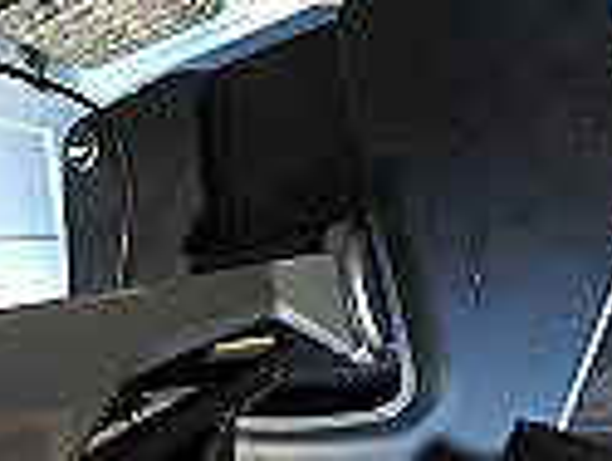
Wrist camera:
how much further is the spot at (129, 262) than the spot at (389, 51) from the cam
In cm, please. Round it.
Answer: From the viewpoint, the spot at (129, 262) is farther than the spot at (389, 51) by approximately 9 cm.
Who is nearer to the camera, the spot at (550, 149) or the spot at (340, 129)?
Answer: Between the spot at (550, 149) and the spot at (340, 129), the one closer to the camera is the spot at (550, 149).
How far apart, point to point, are the spot at (550, 149) and the spot at (496, 404) (cm)? Round it.
Answer: The real-world distance between the spot at (550, 149) and the spot at (496, 404) is approximately 22 cm.
what is distance of the spot at (296, 262) to the camera
In cm, please. Round it.
Answer: The camera is separated from the spot at (296, 262) by 27 cm.
How far back from the lens is the spot at (496, 404) (cm)? Round it.
Answer: The spot at (496, 404) has a depth from the camera of 35 cm.
Camera distance of the spot at (320, 394) (cm)? Round it.
Answer: Measured from the camera, the spot at (320, 394) is 43 cm away.
